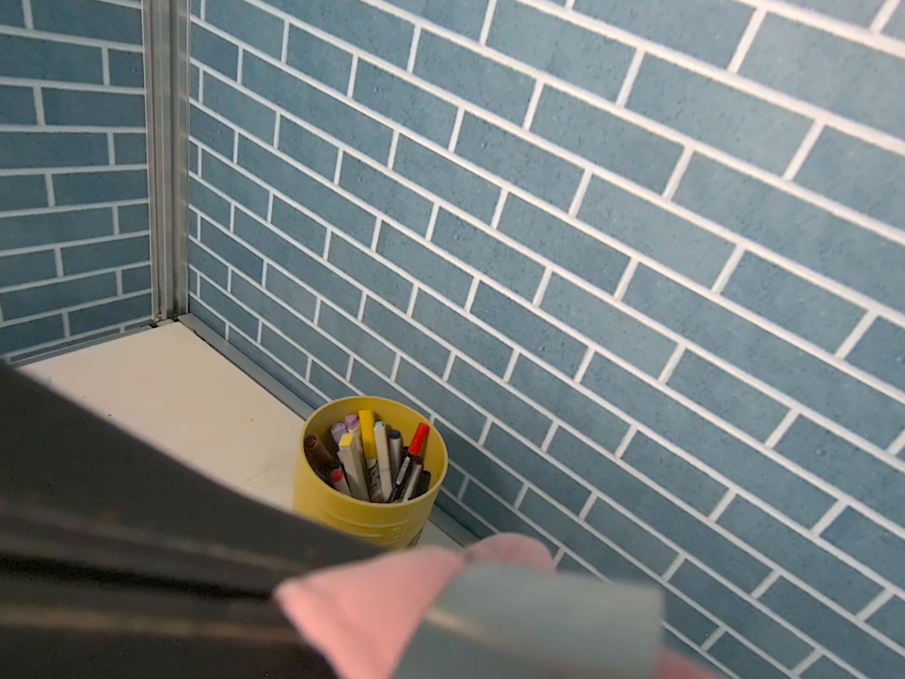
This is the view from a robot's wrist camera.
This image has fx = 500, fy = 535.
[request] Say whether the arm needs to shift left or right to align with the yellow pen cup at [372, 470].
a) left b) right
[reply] a
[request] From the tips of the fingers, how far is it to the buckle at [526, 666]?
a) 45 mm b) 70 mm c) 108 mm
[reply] a
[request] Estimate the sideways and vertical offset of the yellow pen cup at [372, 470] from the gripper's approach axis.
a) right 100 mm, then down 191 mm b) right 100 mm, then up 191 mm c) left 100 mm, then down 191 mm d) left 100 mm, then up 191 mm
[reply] c
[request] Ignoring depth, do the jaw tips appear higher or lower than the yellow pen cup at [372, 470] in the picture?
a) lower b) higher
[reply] a
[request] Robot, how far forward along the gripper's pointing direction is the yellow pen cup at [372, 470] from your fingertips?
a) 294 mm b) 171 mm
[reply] a
